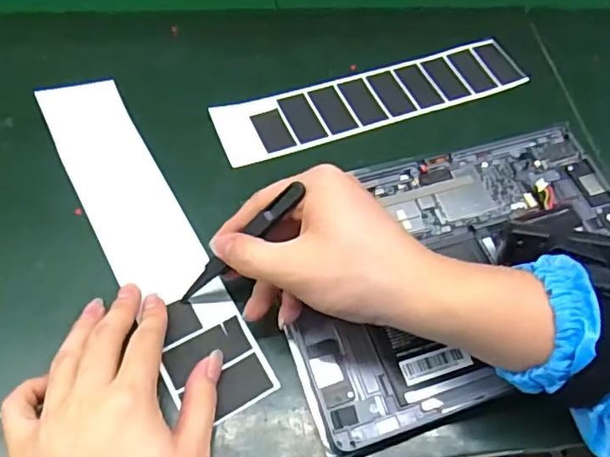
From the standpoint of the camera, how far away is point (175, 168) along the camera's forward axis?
0.395 metres

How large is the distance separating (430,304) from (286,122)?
21.2cm

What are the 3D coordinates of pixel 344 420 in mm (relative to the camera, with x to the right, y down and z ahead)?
(22, 106, 303)

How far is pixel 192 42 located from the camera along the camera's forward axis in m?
0.469

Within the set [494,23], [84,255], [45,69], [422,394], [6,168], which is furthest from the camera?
[494,23]

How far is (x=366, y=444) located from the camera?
0.299 metres

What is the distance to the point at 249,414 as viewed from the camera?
314 millimetres

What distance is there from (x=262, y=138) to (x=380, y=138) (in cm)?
9.1

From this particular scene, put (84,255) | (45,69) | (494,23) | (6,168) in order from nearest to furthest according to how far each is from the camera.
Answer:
(84,255), (6,168), (45,69), (494,23)

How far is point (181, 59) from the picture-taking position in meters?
0.457

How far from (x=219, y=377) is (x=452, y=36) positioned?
36.1cm

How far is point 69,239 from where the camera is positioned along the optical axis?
0.361 meters

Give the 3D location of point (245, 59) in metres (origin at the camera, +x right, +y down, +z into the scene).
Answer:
(-0.050, -0.143, 0.465)

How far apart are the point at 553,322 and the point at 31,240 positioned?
316 millimetres

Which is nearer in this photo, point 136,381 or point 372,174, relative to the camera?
point 136,381

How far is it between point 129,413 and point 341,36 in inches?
13.96

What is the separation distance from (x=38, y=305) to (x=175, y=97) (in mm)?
186

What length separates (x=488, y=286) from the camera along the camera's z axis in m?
0.271

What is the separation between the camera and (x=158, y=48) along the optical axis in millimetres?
461

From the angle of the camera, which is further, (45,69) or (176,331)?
(45,69)

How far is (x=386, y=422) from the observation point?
30.6 cm

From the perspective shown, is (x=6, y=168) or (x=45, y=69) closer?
(x=6, y=168)

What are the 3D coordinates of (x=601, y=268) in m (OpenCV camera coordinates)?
(0.150, 0.020, 0.276)
